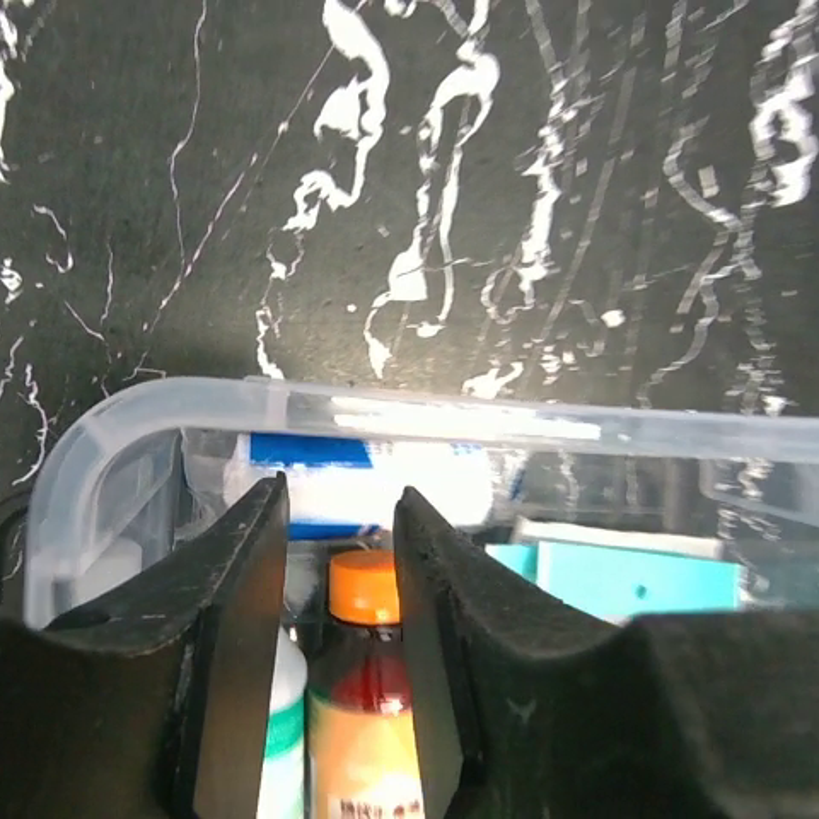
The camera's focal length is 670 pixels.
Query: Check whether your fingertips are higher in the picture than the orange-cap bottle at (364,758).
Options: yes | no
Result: yes
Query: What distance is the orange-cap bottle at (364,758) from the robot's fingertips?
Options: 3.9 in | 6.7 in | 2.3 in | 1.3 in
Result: 3.9 in
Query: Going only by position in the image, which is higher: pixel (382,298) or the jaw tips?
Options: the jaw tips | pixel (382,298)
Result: pixel (382,298)
